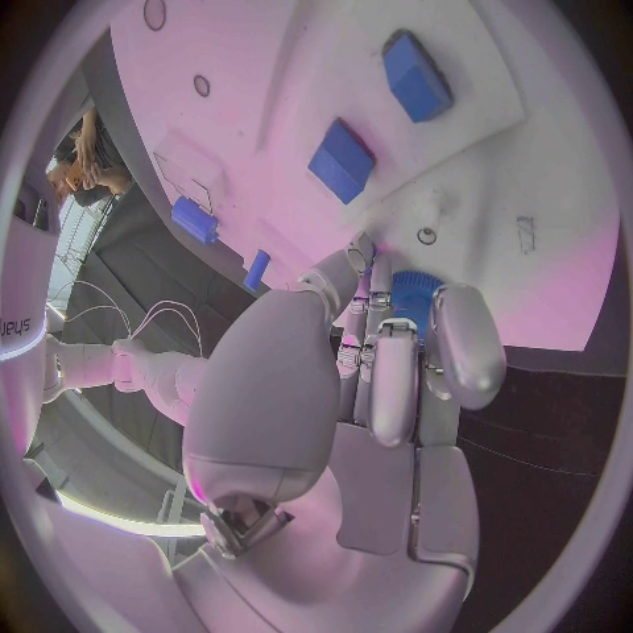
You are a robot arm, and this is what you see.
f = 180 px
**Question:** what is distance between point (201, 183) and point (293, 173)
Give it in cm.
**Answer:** 8.3

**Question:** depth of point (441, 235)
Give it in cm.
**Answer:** 7.9

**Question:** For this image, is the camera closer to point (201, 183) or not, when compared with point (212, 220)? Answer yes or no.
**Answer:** Yes

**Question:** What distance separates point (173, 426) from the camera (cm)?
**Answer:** 89.4

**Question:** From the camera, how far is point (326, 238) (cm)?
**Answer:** 13.4

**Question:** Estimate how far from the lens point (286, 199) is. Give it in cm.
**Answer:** 11.9

